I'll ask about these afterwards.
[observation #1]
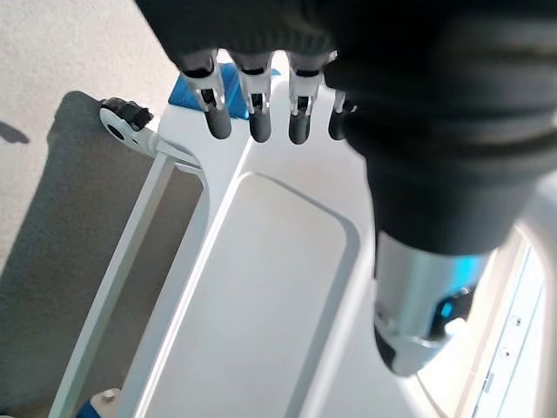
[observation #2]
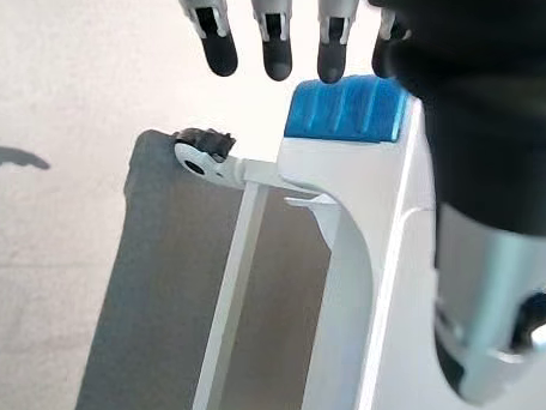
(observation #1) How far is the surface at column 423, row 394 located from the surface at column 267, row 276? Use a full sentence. The surface at column 423, row 394 and the surface at column 267, row 276 sit about 0.123 m from each other.
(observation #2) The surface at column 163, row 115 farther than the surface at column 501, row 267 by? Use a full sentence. The additional distance from the camera to the surface at column 163, row 115, beyond the surface at column 501, row 267, is 0.595 m.
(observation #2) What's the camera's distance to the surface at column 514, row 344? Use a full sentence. The camera is separated from the surface at column 514, row 344 by 0.074 m.
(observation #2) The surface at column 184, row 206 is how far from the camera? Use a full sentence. The surface at column 184, row 206 is at a depth of 0.701 m.
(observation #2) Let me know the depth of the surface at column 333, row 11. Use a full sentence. The surface at column 333, row 11 appears at a camera distance of 0.152 m.
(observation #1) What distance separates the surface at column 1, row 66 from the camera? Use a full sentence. Judging by eye, the surface at column 1, row 66 is 0.434 m from the camera.
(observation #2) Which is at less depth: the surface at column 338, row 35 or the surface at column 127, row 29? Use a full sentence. Between the surface at column 338, row 35 and the surface at column 127, row 29, the one more in the foreground is the surface at column 338, row 35.
